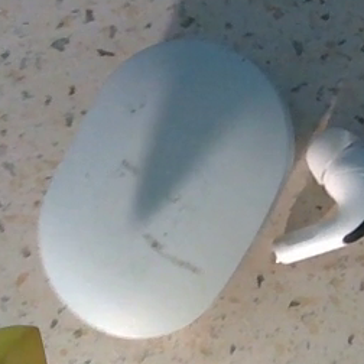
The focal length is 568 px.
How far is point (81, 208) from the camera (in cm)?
10.8
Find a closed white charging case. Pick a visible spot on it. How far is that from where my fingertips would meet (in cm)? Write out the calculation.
Where the fingertips would meet: at (228, 356), depth ≈ 9.3 cm
Closed white charging case: at (162, 183), depth ≈ 10.5 cm
Ahead = object depth - fingertip depth = 10.5 - 9.3 = 1.2 cm
Right of the fingertips ≈ -1.2 cm
Down from the fingertips ≈ -2.8 cm
Straight-line distance = sqrt(ahead^2 + right^2 + down^2) = sqrt(1.2^2 + (-1.2)^2 + (-2.8)^2) = 3.3 cm
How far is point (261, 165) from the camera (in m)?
0.11
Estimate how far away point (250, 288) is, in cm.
12.6
